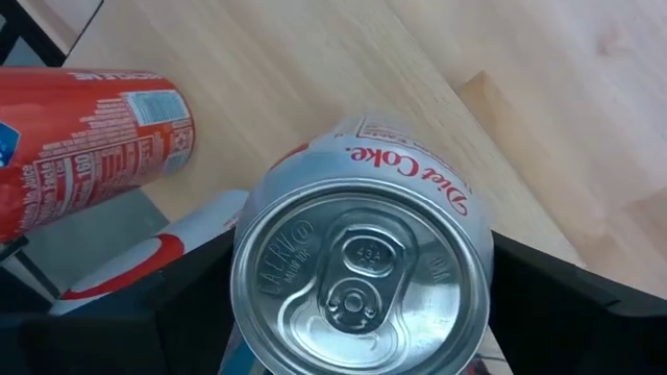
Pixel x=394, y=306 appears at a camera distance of 0.078 m.
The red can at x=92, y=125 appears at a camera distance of 0.140 m.
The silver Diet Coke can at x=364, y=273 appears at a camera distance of 0.077 m.
